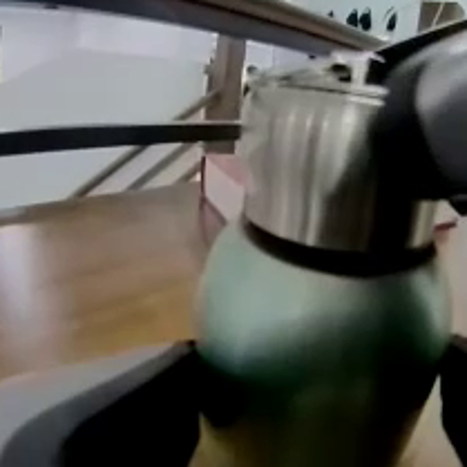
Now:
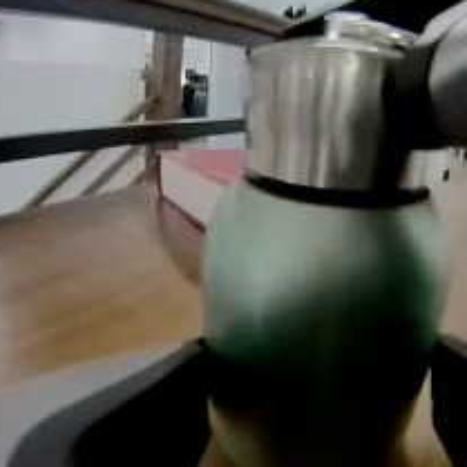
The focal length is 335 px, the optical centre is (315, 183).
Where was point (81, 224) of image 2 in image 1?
[120, 220]
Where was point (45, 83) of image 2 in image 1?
[111, 72]
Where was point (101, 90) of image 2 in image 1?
[164, 83]
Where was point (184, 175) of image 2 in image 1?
[224, 181]
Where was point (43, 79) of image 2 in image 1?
[109, 68]
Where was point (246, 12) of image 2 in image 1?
[305, 17]
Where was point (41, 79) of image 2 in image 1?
[107, 68]
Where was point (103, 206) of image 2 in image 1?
[145, 204]
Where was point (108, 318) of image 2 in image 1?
[128, 320]
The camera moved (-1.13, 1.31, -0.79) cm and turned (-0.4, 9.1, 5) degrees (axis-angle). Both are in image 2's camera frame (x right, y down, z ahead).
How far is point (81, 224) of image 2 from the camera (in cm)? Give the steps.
Same point in image 1: (120, 220)
Lens distortion: too large to triangulate
Depth ≈ 26.8 cm
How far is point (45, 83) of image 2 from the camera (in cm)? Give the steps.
Same point in image 1: (111, 72)
Lens distortion: too large to triangulate
Depth ≈ 152.0 cm
